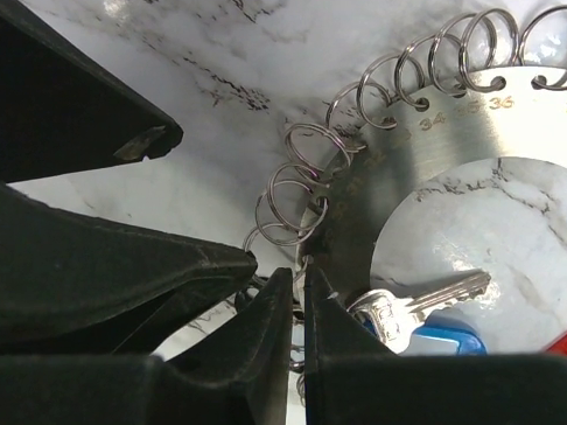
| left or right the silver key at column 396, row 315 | right |
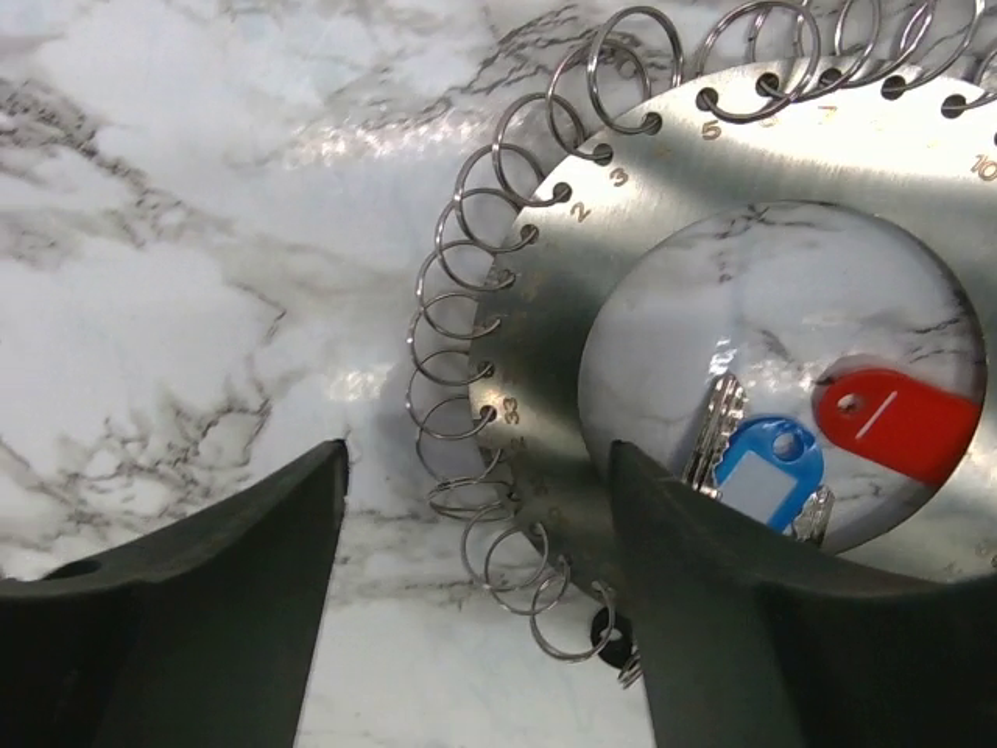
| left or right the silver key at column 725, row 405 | right |
